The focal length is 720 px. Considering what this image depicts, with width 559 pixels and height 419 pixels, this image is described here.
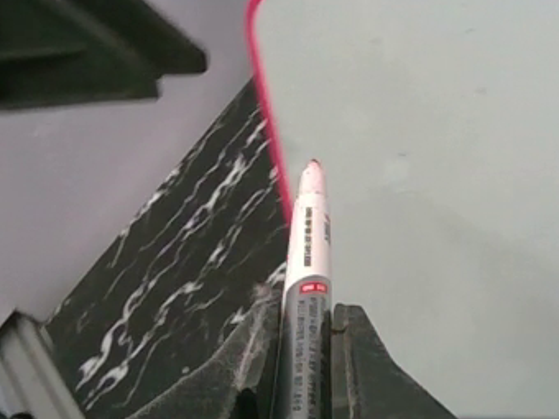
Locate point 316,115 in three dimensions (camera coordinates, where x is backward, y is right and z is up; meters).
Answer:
(-0.355, 0.019, 0.046)

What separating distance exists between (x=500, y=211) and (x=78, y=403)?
1.601 feet

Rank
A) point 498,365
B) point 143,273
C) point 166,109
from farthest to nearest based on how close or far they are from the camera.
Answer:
point 166,109, point 143,273, point 498,365

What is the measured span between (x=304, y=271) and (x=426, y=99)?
177 millimetres

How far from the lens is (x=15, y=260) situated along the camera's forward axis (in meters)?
0.784

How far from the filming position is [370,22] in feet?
1.029

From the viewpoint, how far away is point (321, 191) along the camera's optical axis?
192mm

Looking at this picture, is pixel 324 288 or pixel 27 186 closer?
pixel 324 288

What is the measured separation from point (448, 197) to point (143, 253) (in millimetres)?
467

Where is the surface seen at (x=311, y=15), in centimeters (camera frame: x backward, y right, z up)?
(-33.5, 1.6, 9.0)

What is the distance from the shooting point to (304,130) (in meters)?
0.364

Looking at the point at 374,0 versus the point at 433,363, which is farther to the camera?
the point at 433,363

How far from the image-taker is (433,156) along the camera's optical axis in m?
0.316

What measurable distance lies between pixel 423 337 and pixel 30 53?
8.89 inches

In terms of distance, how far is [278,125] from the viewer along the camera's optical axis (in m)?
0.376

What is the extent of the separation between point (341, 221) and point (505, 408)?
0.407 feet

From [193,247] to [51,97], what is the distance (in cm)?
37.4

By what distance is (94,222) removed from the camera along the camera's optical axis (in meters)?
0.815

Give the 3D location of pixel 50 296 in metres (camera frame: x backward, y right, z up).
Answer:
(-0.819, -0.254, -0.098)

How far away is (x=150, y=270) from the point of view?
27.94 inches

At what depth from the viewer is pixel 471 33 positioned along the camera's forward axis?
283 millimetres

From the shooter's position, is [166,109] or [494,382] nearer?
[494,382]

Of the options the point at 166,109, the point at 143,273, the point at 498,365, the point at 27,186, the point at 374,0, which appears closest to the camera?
the point at 374,0
